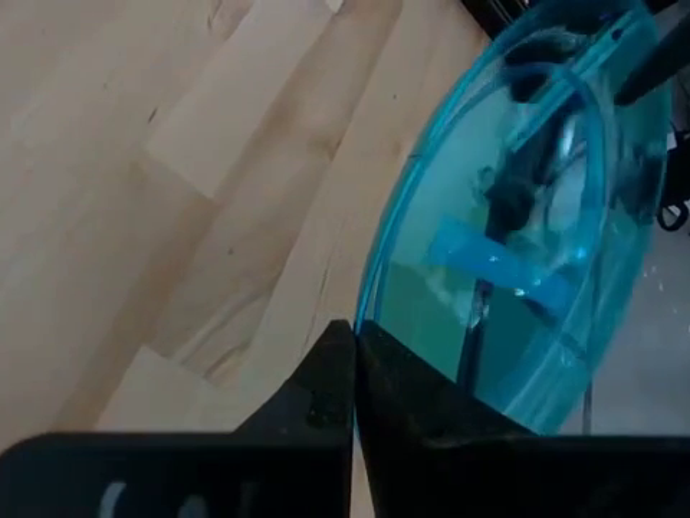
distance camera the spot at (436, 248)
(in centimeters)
Around 13.6 cm.
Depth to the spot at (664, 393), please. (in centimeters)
Around 271.4 cm.
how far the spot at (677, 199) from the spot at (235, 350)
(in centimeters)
Around 59.4 cm.
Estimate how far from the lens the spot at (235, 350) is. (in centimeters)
Around 22.5 cm.
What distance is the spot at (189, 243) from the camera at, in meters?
Around 0.222 m.
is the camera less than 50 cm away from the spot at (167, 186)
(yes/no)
Yes.
